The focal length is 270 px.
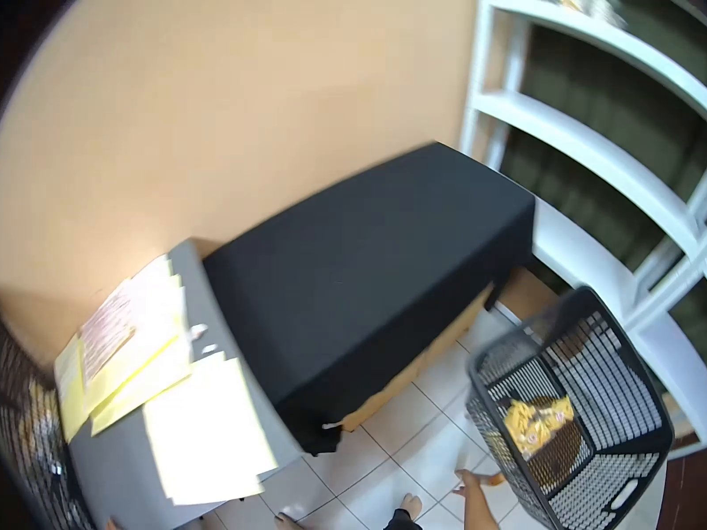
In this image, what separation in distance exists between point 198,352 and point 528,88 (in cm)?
130.4

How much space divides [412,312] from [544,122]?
0.821 meters

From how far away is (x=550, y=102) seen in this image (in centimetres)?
70.5

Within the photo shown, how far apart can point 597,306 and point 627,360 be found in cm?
18.1

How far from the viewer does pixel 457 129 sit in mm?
802

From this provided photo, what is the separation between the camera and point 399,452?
0.950 m

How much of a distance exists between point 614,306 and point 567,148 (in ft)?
1.988

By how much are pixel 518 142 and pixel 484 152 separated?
0.199 meters

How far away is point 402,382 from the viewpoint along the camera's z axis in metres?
1.027

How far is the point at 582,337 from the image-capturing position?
0.541 metres

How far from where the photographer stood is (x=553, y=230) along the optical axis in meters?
0.803

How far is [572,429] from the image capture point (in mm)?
516

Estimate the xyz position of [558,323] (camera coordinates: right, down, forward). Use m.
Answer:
(0.589, 0.166, 0.613)

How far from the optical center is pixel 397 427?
3.389ft

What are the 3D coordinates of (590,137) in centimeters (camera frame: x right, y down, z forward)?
(82.1, -48.0, 61.0)

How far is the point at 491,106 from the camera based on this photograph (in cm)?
77.3

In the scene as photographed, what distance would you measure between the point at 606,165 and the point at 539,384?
2.440 ft

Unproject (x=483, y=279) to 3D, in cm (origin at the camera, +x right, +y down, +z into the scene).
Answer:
(35.7, 3.8, 69.3)
